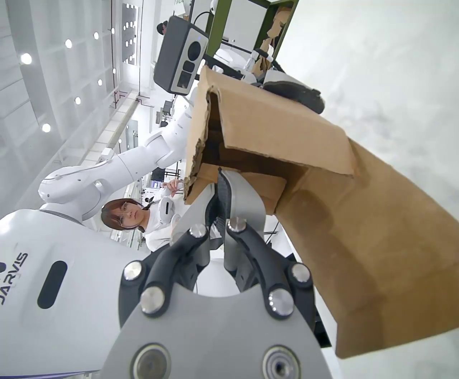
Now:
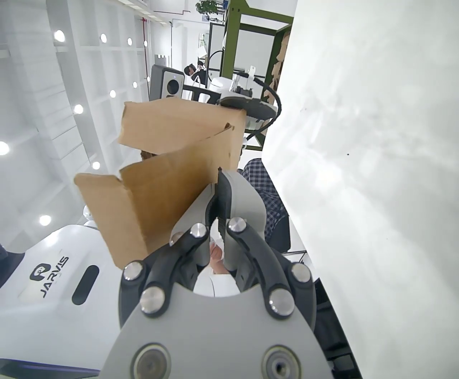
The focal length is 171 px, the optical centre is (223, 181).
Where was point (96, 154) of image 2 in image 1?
[46, 114]
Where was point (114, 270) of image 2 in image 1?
[85, 265]
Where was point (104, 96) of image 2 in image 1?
[59, 45]
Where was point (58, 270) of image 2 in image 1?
[16, 270]
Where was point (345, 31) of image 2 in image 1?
[363, 26]
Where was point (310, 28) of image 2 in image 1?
[321, 12]
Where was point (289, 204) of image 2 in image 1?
hidden
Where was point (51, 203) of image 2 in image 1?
out of view
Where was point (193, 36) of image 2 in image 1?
out of view
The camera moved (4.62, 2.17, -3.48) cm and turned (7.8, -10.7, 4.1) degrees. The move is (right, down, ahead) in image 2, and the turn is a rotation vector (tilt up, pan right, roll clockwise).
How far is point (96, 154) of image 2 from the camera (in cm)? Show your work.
Same point in image 1: (46, 114)
Lens distortion: too large to triangulate
Estimated depth ≈ 436.9 cm
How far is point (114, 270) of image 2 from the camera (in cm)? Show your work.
Same point in image 1: (85, 265)
Lens distortion: too large to triangulate
Estimated depth ≈ 33.5 cm
